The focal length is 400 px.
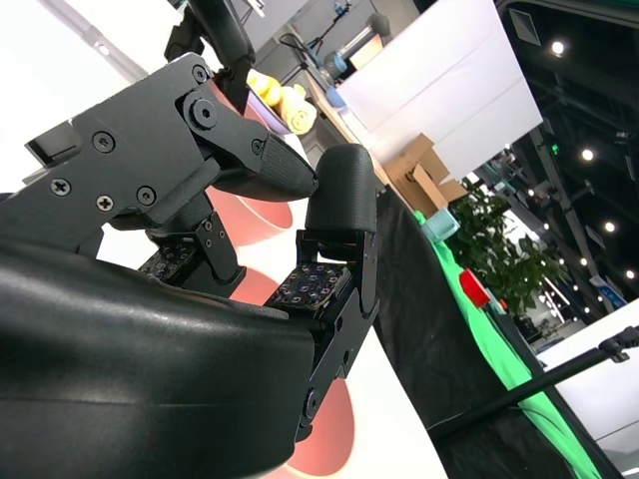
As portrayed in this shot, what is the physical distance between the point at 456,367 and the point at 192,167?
2.862 feet

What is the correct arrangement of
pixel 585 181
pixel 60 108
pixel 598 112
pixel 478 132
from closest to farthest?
pixel 60 108, pixel 478 132, pixel 598 112, pixel 585 181

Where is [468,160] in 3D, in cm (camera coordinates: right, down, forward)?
(89.7, -50.4, 240.8)

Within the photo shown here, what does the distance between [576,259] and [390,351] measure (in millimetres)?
4477

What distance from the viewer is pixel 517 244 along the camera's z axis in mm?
3580

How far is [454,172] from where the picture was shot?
7.977ft

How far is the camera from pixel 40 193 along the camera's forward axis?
62 mm

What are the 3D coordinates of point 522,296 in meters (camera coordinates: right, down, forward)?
(1.754, 0.479, 3.430)

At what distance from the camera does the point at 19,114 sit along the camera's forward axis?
0.851 ft

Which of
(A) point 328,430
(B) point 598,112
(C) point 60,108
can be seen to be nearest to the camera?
(A) point 328,430

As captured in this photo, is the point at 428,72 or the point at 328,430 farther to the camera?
the point at 428,72

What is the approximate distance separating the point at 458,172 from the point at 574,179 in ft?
8.969

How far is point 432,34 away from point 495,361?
174.5 centimetres

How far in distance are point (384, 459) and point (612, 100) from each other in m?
4.193

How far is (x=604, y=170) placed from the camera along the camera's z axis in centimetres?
394.4

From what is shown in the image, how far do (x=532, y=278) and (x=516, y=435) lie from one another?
3027mm

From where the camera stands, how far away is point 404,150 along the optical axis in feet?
7.486

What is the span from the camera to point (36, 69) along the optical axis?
30.7 cm

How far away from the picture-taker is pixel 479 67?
6.894ft

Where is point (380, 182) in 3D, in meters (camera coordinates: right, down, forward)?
(0.281, -0.289, 1.895)

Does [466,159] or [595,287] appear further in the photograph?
[595,287]

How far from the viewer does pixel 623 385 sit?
1616 mm

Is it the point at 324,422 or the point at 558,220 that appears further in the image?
the point at 558,220
